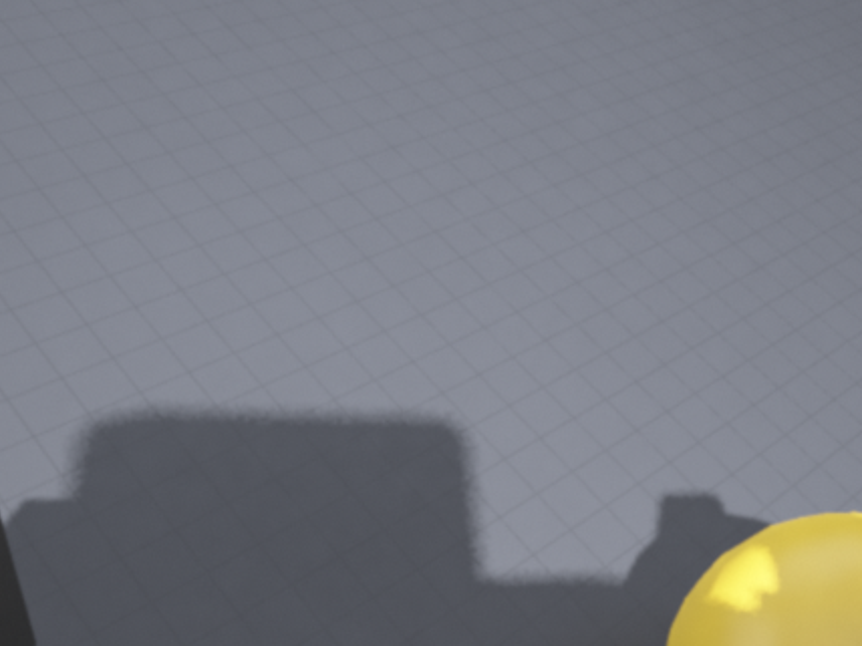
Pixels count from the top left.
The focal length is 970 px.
approach-axis distance from the fingertips to the ball ... 1.1 centimeters.
lateral and vertical fingertip move to the ball ... Right by 4.3 centimeters and down by 1.8 centimeters.
lateral correction for pixel (323, 254) ... Left.
